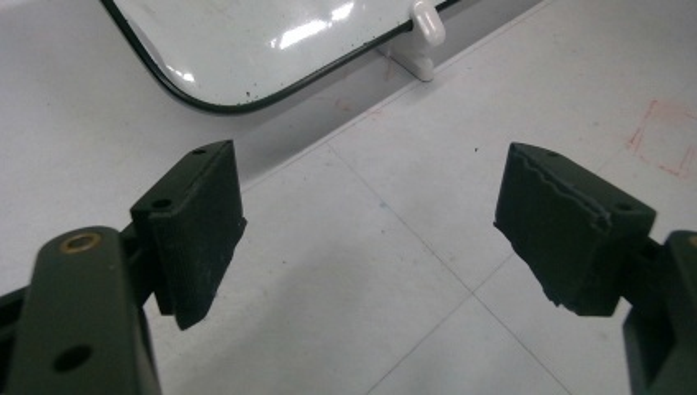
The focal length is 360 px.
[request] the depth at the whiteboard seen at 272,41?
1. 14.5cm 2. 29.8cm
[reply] 1
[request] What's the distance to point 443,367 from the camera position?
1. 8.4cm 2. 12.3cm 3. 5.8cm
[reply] 2
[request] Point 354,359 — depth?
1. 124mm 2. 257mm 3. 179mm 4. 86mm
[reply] 1
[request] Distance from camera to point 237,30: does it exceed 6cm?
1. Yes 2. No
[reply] 1
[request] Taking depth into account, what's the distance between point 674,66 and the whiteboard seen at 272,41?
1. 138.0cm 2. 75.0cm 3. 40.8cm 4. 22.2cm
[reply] 4
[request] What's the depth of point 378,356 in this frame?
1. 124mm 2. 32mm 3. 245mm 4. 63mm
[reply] 1
